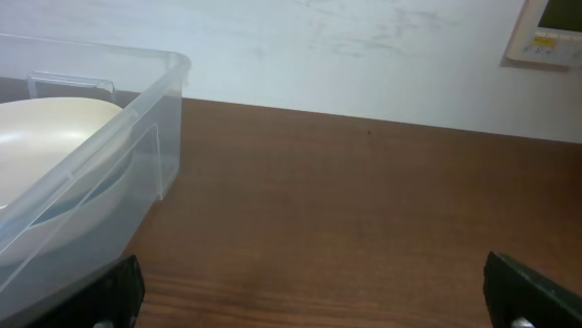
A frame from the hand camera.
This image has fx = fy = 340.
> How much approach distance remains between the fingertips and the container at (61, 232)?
About 96 millimeters, forward only.
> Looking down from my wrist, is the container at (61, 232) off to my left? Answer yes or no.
yes
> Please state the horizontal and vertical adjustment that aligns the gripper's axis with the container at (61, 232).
Shift 152 millimeters left and 63 millimeters down.
